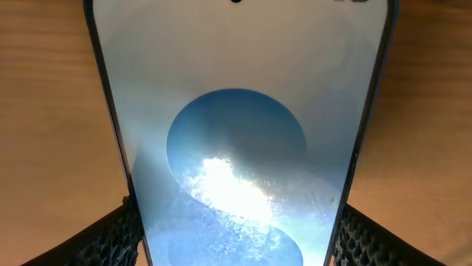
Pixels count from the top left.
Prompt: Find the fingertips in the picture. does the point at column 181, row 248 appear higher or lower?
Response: lower

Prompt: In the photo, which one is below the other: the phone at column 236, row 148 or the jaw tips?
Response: the jaw tips

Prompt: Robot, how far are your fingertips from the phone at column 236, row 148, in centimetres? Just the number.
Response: 3.6

